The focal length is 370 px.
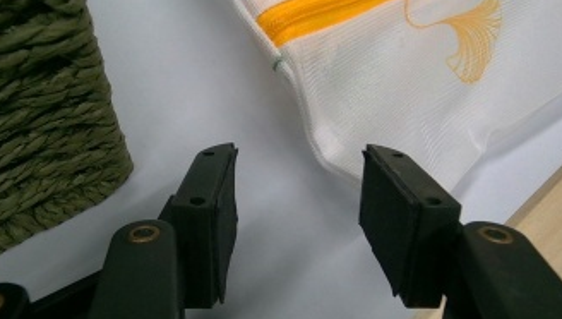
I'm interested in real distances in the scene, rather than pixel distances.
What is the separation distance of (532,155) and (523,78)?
0.049m

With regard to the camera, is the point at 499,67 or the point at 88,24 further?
the point at 499,67

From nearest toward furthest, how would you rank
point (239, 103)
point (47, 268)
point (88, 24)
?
point (88, 24)
point (47, 268)
point (239, 103)

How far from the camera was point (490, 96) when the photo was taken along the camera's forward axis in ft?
0.579

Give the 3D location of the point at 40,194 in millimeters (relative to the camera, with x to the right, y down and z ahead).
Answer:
(-66, 10, 100)

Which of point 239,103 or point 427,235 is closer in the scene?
point 427,235

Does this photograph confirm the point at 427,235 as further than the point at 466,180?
No

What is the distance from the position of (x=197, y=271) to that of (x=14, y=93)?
0.163ft

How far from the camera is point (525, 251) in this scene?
6.8 centimetres

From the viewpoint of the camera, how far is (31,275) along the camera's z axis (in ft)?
0.332

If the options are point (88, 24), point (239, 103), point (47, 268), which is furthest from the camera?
point (239, 103)

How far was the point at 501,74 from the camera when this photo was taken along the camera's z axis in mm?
185

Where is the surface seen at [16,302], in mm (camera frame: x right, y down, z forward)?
(-41, 22, 56)

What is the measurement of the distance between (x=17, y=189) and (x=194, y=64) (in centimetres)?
7.9

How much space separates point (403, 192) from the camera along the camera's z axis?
3.15 inches

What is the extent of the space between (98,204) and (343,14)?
132mm

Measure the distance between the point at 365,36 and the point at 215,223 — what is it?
0.423ft

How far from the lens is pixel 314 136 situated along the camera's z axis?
0.462 feet

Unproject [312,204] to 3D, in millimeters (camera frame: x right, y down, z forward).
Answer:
(11, 16, 128)

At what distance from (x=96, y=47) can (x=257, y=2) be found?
10.9cm

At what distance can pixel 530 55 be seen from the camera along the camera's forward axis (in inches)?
7.70

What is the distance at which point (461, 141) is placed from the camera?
0.160m

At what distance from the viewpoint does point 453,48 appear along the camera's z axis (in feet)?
0.605
